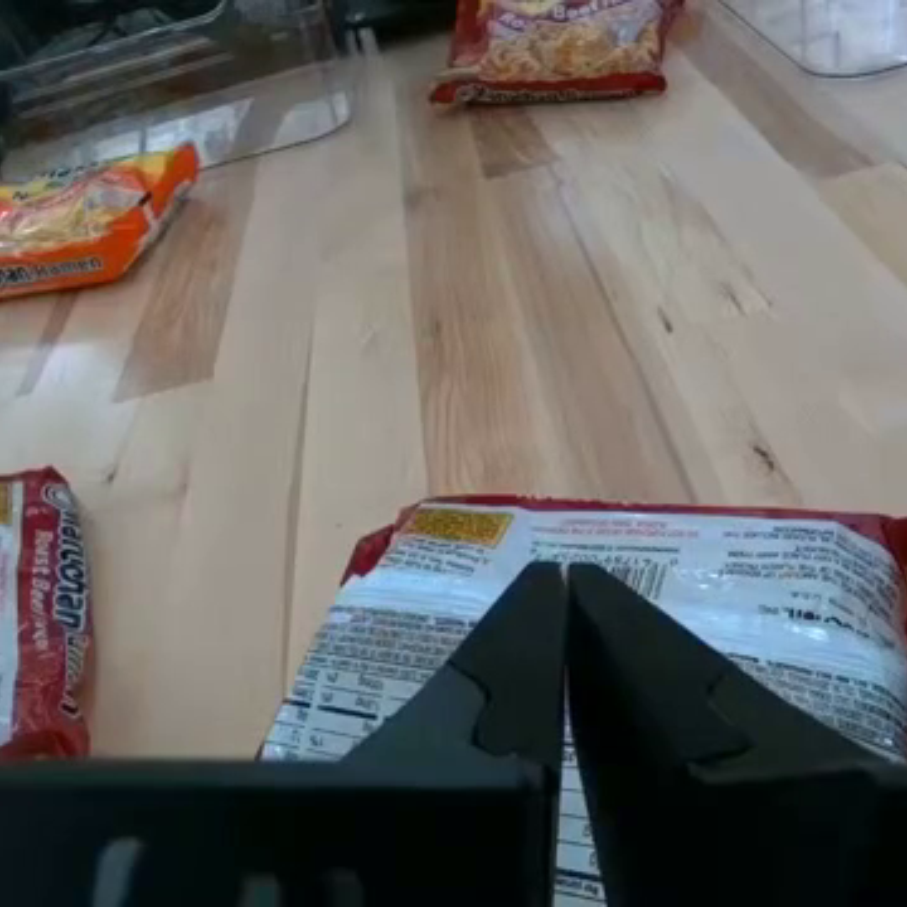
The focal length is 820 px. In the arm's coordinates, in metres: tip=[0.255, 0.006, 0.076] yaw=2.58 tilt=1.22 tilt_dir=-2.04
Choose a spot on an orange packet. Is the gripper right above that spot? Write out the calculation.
Orange packet: at (59, 230)
Where the gripper would land: (647, 891)
Error right in the picture ≈ -0.259 m
Error up in the picture ≈ 0.338 m
Picture right, in the arm's axes = (cos(yaw), sin(yaw)) = (cos(2.58), sin(2.58)) = (-0.846, 0.533)
Picture up, in the arm's axes = (-sin(yaw), cos(yaw)) = (-0.533, -0.846)
Move = error right × picture right + error up × picture up = -0.259 × (-0.846, 0.533) + 0.338 × (-0.533, -0.846) = (0.039, -0.424) m
New position = tip + move = (0.255, 0.006) + (0.039, -0.424) = (0.294, -0.418) m
Length of the move = √(0.039² + (-0.424)²) = 0.426 m
Lined up (within 0.02 m)? 0.426 ≥ 0.02, so no
